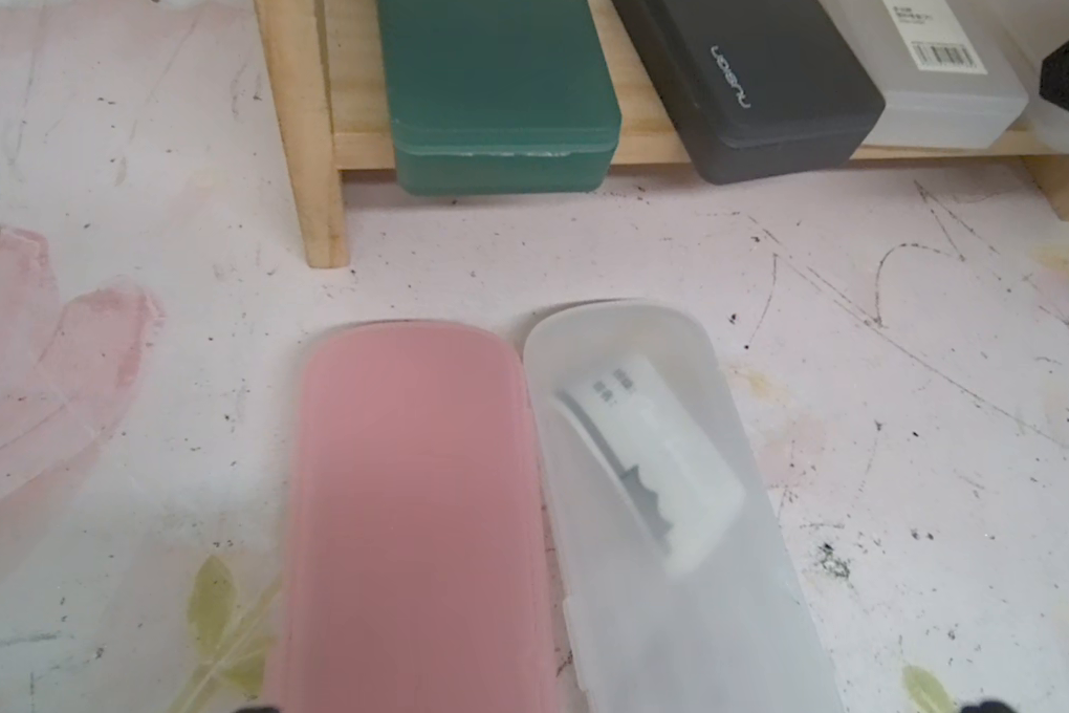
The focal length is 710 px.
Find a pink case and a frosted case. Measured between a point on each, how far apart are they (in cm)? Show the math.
Pink case: at (419, 605), depth ≈ 20.7 cm
Frosted case: at (692, 660), depth ≈ 23.3 cm
Offset in the image plane ≈ 8.6 cm
Depth offset = 23.3 - 20.7 = 2.6 cm
Straight-line distance = sqrt(offset in the image plane^2 + depth offset^2) = sqrt(8.6^2 + 2.6^2) = 9.0 cm
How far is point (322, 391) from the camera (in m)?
0.231
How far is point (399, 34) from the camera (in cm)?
21.0
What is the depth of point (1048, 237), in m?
0.383
